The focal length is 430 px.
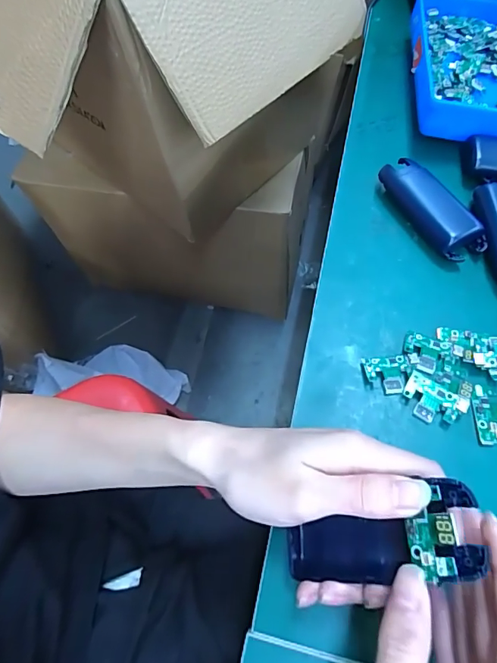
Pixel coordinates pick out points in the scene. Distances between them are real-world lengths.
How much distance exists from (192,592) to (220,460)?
0.608 feet

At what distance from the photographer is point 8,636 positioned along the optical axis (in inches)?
13.46

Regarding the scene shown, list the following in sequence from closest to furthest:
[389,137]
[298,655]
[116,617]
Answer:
[298,655]
[116,617]
[389,137]

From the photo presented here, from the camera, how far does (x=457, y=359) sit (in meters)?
0.312

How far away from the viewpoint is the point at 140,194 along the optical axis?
0.769 meters

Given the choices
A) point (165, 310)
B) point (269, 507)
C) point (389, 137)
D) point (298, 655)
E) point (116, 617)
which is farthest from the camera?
point (165, 310)

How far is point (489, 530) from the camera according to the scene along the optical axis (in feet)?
0.703

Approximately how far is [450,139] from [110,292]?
1.045 metres

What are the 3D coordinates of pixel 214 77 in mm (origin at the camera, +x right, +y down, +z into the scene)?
(-38, -292, 451)

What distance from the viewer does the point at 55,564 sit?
1.345ft

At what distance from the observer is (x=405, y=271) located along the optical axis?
354mm

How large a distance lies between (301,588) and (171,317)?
3.302 ft

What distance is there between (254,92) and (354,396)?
0.383 metres

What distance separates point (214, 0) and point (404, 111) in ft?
0.800

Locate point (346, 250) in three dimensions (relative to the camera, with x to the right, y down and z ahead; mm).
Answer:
(87, -74, 366)

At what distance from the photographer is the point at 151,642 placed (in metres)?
0.371

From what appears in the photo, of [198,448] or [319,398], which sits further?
[319,398]

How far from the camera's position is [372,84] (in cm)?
47.7

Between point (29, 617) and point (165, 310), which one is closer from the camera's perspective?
point (29, 617)

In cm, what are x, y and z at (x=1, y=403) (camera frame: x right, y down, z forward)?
(-19.5, 5.1, 37.4)

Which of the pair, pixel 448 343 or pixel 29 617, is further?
pixel 29 617

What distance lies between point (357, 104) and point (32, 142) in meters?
0.366

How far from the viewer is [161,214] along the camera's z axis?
786mm
